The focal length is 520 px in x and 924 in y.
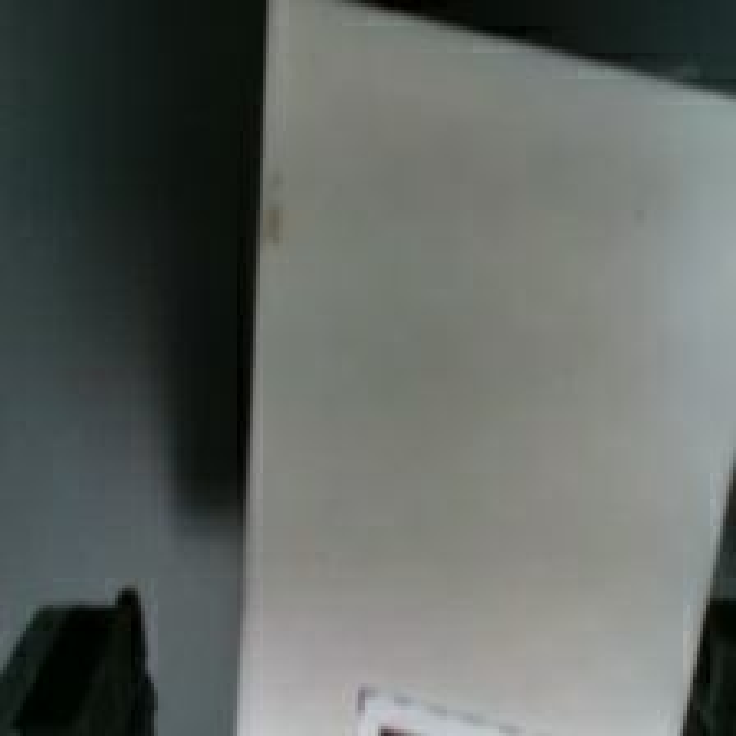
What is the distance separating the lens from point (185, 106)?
0.091 m

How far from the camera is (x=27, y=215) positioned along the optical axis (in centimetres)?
9.5

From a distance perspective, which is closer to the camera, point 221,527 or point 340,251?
point 340,251

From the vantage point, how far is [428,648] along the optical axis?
73mm

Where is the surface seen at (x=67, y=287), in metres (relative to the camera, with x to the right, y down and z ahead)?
(-0.057, -0.008, 0.097)

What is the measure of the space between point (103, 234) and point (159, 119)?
16mm

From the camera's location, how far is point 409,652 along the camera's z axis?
0.241ft

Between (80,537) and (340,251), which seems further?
(80,537)

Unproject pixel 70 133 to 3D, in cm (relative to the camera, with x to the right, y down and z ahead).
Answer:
(-5.4, -2.3, 9.3)

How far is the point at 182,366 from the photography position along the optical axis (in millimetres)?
98

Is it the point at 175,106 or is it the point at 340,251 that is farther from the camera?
the point at 175,106

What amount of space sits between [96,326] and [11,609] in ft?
0.136

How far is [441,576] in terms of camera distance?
7.2cm

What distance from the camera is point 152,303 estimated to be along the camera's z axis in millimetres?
97

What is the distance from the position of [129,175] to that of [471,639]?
7.3cm

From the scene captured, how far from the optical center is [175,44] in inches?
3.52

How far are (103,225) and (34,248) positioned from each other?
0.54 inches

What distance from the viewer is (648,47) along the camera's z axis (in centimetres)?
8.6

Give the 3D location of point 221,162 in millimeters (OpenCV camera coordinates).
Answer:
(-27, -20, 92)

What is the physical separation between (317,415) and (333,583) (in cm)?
1.4

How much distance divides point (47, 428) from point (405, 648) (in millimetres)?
75
